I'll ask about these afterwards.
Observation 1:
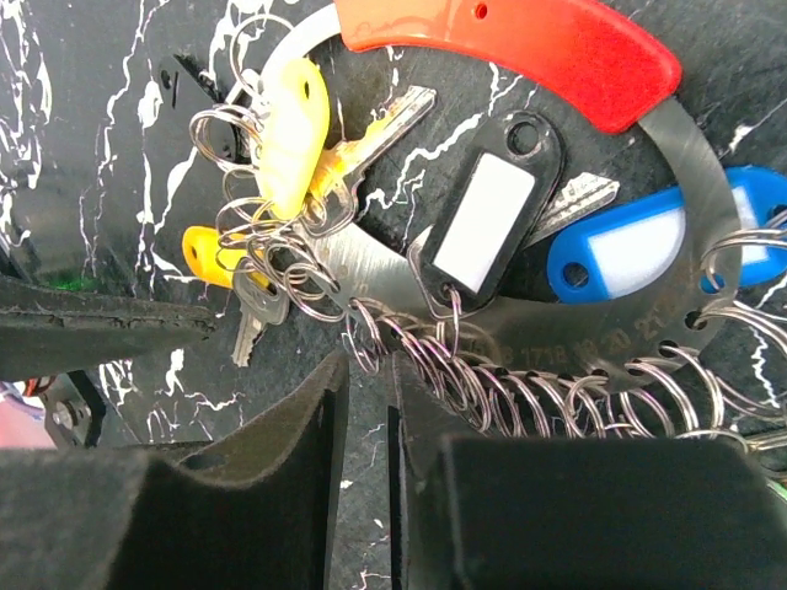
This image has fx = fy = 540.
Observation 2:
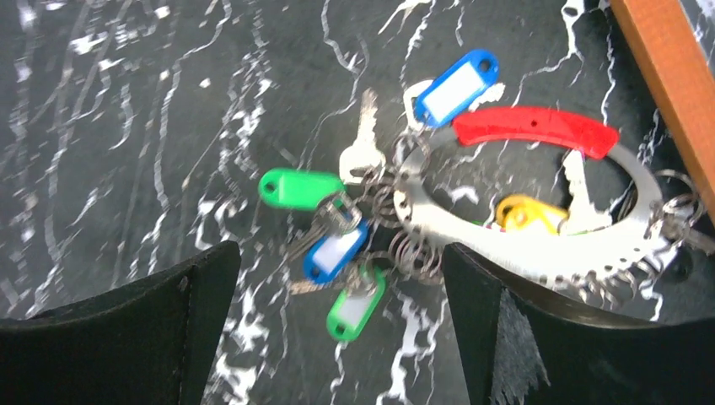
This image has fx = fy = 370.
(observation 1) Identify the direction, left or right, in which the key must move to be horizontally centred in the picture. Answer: right
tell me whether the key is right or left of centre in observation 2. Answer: right
